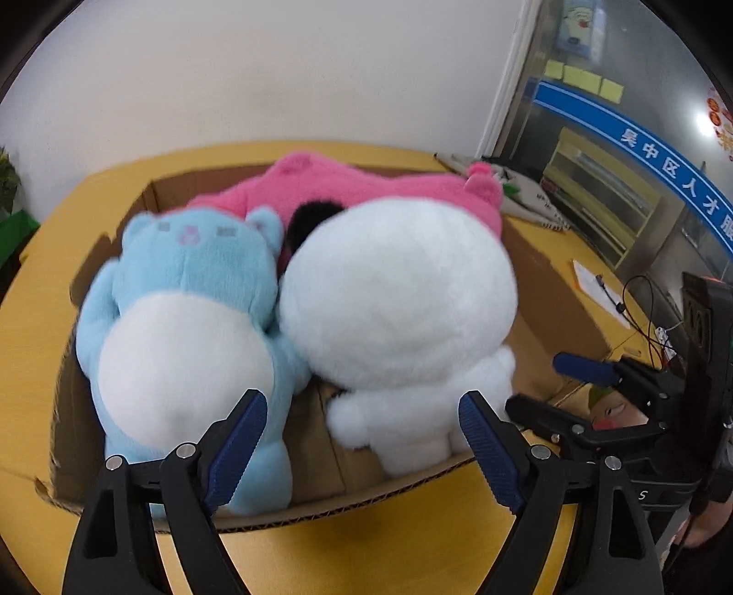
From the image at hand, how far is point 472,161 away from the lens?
0.702 meters

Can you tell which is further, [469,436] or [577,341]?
[577,341]

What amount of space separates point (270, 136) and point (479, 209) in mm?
656

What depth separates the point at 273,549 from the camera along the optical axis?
12.7 centimetres

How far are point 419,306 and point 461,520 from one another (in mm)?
164

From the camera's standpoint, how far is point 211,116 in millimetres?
515

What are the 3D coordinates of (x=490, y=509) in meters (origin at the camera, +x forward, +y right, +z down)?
(0.165, 0.100, 0.150)

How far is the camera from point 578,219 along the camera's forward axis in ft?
2.154

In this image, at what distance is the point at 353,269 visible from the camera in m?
0.132

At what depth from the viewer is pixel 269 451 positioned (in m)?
0.123

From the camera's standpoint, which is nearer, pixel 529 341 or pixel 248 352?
pixel 248 352

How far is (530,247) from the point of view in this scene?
0.287 meters

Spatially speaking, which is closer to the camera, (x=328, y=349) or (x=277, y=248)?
(x=328, y=349)

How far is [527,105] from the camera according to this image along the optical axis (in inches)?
26.11

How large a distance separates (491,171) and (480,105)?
0.765 m

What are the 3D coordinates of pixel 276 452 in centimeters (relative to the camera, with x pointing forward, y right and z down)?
(12.6, -4.3, 6.8)

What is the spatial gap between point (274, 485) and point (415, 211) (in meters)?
0.154
